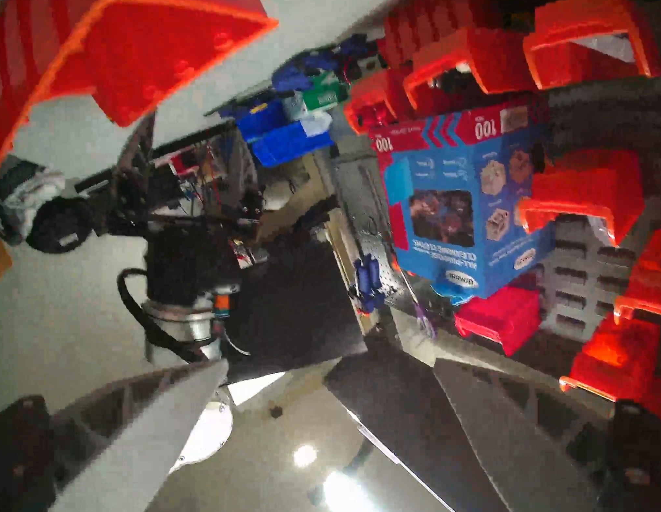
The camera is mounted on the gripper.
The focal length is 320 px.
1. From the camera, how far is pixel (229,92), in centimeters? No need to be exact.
I'd say 57 cm.
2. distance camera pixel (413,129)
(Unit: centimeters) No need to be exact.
I'd say 41 cm.
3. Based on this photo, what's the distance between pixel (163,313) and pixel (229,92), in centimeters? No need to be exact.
Around 46 cm.
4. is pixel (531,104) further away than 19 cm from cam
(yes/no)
yes
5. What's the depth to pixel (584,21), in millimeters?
Roughly 197 mm.
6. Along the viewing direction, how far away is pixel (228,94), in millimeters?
Roughly 581 mm.
